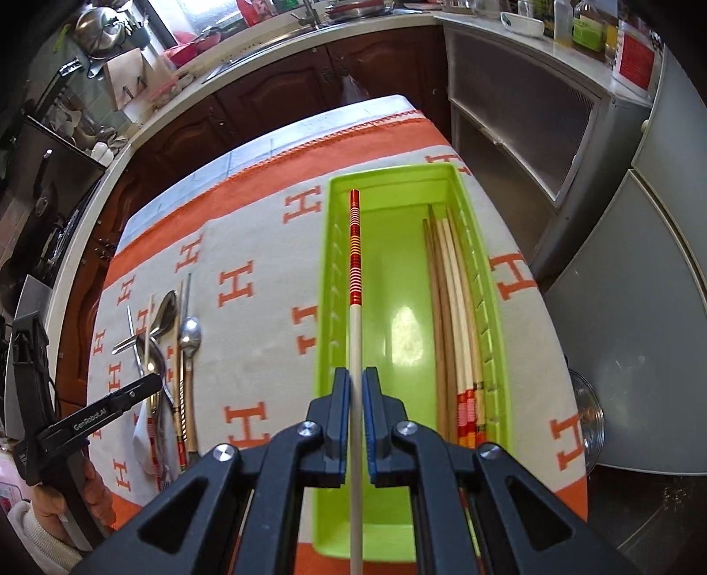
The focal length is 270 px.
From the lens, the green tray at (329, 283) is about 197 millimeters away.
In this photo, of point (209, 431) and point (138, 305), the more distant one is point (138, 305).
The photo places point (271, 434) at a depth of 199 millimeters.
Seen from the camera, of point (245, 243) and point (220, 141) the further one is point (220, 141).
